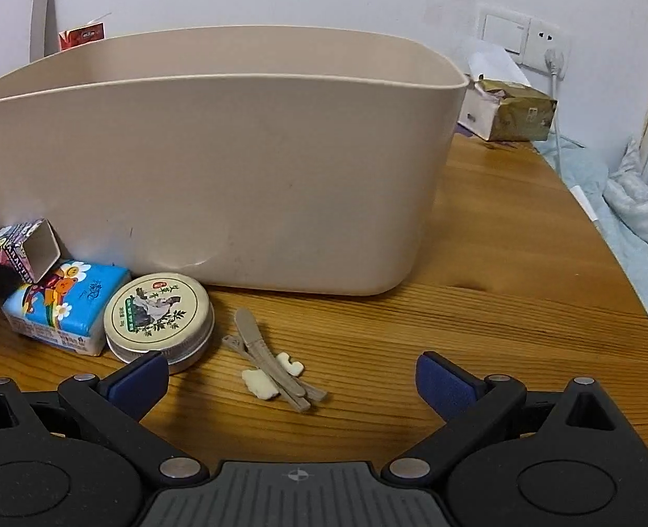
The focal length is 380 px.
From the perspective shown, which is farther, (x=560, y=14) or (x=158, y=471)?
(x=560, y=14)

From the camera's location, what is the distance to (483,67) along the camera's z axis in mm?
431

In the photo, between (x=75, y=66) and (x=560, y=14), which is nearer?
(x=75, y=66)

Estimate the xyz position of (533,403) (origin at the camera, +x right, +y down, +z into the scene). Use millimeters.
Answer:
(52, 34, 81)

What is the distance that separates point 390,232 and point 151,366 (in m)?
0.117

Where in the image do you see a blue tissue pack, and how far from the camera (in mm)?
[65, 304], 155 mm

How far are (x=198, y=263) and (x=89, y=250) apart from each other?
0.066 meters

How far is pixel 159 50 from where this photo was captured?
0.942 ft

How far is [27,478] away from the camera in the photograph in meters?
0.041

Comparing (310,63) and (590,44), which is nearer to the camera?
(310,63)

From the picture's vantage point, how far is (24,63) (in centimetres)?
47.3

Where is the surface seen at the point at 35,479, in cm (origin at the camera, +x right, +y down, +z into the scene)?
(-4.5, 3.5, 4.1)

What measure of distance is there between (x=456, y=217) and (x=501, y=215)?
0.151 feet

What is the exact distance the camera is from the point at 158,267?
19.1 cm

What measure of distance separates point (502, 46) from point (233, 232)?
0.559m

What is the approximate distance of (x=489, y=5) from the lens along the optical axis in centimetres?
45.8

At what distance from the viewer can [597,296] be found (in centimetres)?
22.5

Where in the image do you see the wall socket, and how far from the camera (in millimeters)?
(525,36), 475 millimeters

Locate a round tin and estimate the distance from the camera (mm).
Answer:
(160,315), 160 mm

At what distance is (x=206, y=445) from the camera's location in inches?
5.34

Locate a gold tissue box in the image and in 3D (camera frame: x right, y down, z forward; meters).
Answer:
(509, 115), at (0.226, -0.176, 0.404)
